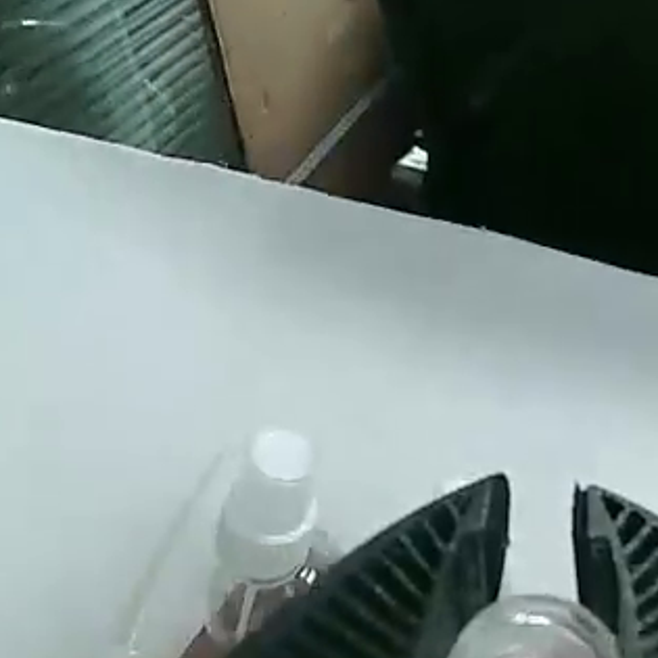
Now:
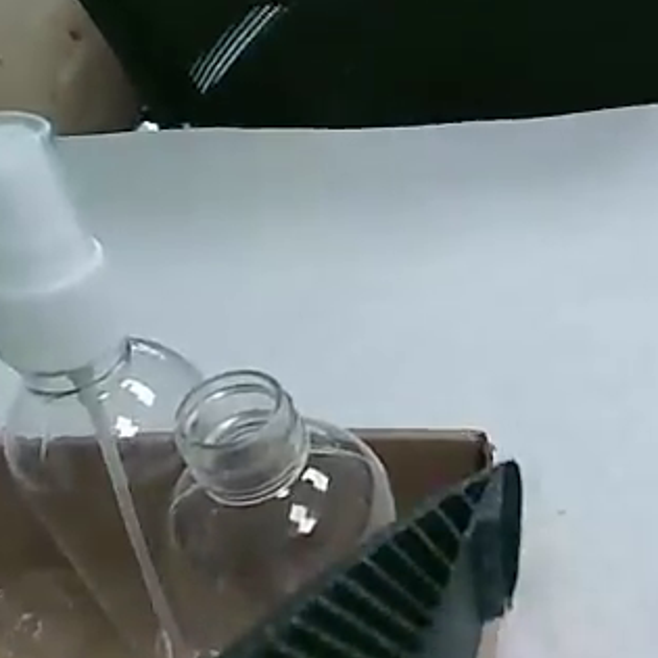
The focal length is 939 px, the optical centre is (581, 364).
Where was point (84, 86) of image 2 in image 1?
[348, 43]
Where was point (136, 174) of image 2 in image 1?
[425, 259]
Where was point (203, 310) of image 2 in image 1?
[465, 425]
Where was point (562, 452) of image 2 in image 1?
out of view
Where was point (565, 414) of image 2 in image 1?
out of view
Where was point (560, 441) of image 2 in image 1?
out of view
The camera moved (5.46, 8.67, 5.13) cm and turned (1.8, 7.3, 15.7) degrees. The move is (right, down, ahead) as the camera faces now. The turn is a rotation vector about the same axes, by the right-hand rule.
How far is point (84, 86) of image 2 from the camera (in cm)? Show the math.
Same point in image 1: (348, 43)
Lens distortion: small
Without the rotation = (348, 43) rotated by (-1.8, -7.3, -15.7) degrees = (142, 155)
Shift in y = 155 − 86 = 69 px
Pixels from centre = 155 − 364 = -209 px
Depth = (focal length × move down − pixels from centre × move ahead) / shift = (939 × 8.67 − (-209) × 5.13) / 69 = (8141.13 − (-1072.17)) / 69 = 9213.3 / 69 = 133.5 cm
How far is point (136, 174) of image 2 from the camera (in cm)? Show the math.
Same point in image 1: (425, 259)
Lens distortion: small
Without the rotation = (425, 259) rotated by (-1.8, -7.3, -15.7) degrees = (281, 350)
Shift in y = 350 − 174 = 176 px
Pixels from centre = 350 − 364 = -14 px
Depth = (focal length × move down − pixels from centre × move ahead) / shift = (939 × 8.67 − (-14) × 5.13) / 176 = (8141.13 − (-71.82)) / 176 = 8212.95 / 176 = 46.7 cm
